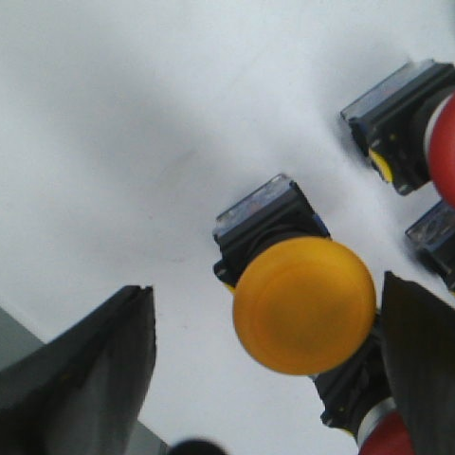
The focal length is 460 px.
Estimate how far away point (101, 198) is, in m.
0.181
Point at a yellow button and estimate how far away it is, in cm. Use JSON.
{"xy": [305, 296], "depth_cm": 12.0}
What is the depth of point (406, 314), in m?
0.111
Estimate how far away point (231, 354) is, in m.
0.207
